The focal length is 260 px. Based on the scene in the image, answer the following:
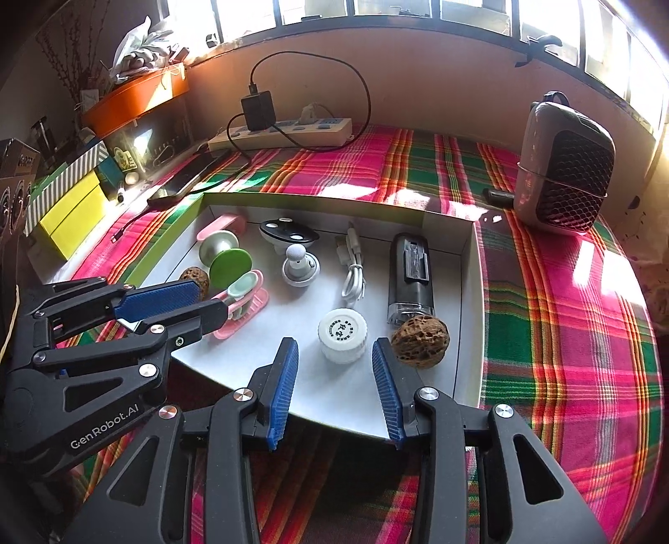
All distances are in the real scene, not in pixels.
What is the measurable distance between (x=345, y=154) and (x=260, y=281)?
24.2 cm

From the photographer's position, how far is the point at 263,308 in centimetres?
17.1

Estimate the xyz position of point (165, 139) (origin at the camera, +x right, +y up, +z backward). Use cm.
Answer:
(-36.4, 30.7, -41.1)

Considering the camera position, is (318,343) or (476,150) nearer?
(318,343)

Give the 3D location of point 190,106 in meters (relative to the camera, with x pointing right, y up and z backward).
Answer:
(-0.333, 0.407, -0.432)

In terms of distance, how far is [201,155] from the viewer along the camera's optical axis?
1.248ft

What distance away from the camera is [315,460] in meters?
0.110

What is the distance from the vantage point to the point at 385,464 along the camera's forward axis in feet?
0.344

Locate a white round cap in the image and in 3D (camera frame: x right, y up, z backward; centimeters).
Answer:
[343,335], at (0.6, -2.9, -13.4)

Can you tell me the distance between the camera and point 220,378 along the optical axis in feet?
0.464

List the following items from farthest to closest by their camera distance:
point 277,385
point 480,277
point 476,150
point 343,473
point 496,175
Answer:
point 476,150
point 496,175
point 480,277
point 343,473
point 277,385

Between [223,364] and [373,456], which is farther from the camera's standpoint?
[223,364]

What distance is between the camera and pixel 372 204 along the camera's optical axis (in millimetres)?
179

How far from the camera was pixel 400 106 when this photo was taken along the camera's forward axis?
362 millimetres

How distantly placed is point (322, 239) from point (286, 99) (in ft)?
1.257

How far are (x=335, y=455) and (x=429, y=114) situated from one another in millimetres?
481

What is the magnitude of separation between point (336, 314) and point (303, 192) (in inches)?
6.52

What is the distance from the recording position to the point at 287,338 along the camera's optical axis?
0.117 meters
